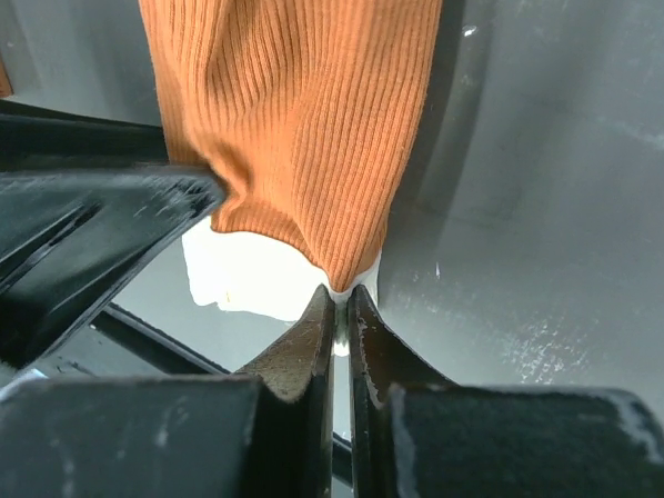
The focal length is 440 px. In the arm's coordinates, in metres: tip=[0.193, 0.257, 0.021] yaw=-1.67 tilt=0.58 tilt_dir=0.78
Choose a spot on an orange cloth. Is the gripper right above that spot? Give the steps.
Orange cloth: at (292, 67)
Going straight down, the gripper lands at: (359, 276)
Error right in the image ≈ -0.009 m
Error up in the image ≈ 0.074 m
Image right, in the arm's axes = (cos(yaw), sin(yaw)) = (cos(-1.67), sin(-1.67)) = (-0.099, -0.995)
Image up, in the arm's axes = (-sin(yaw), cos(yaw)) = (0.995, -0.099)
Move = error right · image right + error up · image up = -0.009 · (-0.099, -0.995) + 0.074 · (0.995, -0.099) = (0.075, 0.002) m
New position = tip + move = (0.193, 0.257) + (0.075, 0.002) = (0.268, 0.259) m
Length of the move = √(0.075² + 0.002²) = 0.075 m
Lined up (within 0.02 m)? 0.075 ≥ 0.02, so no
